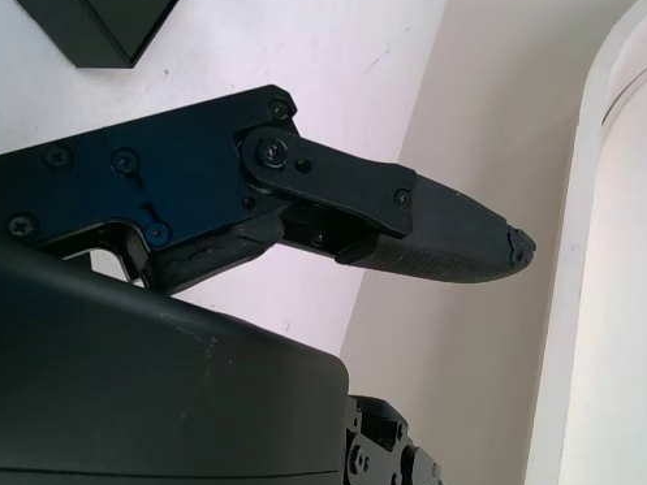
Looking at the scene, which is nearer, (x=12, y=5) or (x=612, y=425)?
(x=12, y=5)

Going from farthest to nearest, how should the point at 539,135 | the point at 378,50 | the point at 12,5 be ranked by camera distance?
the point at 539,135 > the point at 378,50 > the point at 12,5

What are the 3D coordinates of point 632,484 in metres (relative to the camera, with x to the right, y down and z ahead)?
(0.379, 0.298, 0.641)

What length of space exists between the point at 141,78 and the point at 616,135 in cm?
82.1

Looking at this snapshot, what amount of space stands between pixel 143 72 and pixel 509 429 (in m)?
0.662

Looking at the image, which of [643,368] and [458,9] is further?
[458,9]

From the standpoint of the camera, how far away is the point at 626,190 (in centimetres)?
80.5

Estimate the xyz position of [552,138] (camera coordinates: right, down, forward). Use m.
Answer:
(0.395, -0.180, 0.887)

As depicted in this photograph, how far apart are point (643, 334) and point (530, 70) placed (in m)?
0.499

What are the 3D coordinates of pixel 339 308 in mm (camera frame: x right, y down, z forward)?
(20, 87, 677)

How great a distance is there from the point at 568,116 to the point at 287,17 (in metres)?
0.647

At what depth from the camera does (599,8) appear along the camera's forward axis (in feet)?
3.020

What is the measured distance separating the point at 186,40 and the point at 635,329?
69.3 centimetres

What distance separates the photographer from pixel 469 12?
100.7 centimetres

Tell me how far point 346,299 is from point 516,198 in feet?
1.232

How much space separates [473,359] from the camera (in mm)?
767

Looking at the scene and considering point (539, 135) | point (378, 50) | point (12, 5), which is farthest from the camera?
point (539, 135)

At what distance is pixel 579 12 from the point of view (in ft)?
3.055

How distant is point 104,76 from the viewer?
0.269 metres

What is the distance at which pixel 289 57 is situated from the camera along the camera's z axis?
0.446 metres

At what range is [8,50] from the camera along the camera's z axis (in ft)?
0.714

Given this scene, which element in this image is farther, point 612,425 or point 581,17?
point 581,17

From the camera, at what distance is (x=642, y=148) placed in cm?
82.8
